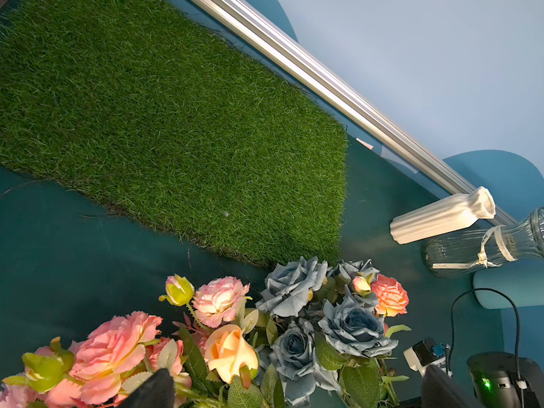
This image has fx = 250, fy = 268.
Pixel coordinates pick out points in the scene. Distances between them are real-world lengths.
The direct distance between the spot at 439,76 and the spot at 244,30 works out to 32.7cm.
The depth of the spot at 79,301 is 27.7cm.
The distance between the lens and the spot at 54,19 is 34.9cm.
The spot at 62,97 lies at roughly 32.6cm from the camera.
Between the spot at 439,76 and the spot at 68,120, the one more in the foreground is the spot at 68,120.
